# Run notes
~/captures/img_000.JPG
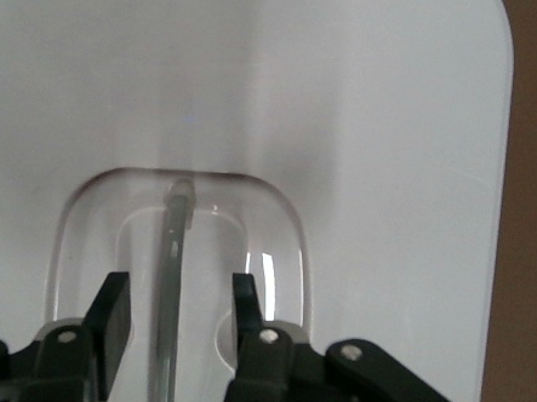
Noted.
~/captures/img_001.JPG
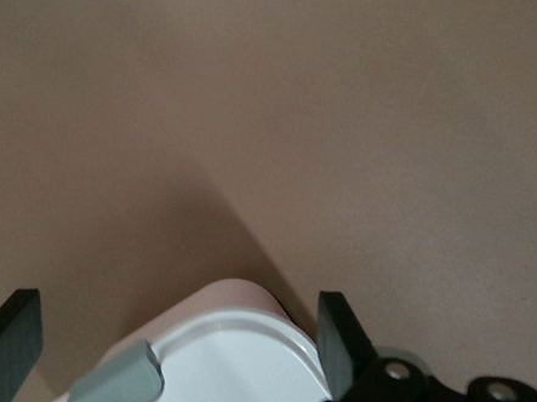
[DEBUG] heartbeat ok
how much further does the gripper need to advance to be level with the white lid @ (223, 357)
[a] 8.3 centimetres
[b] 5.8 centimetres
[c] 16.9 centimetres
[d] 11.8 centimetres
[d]
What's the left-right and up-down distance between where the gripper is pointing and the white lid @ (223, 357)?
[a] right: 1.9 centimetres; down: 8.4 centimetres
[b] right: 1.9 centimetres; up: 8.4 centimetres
[a]
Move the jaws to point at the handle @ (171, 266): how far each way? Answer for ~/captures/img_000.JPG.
Left: 0.3 centimetres; up: 1.5 centimetres.
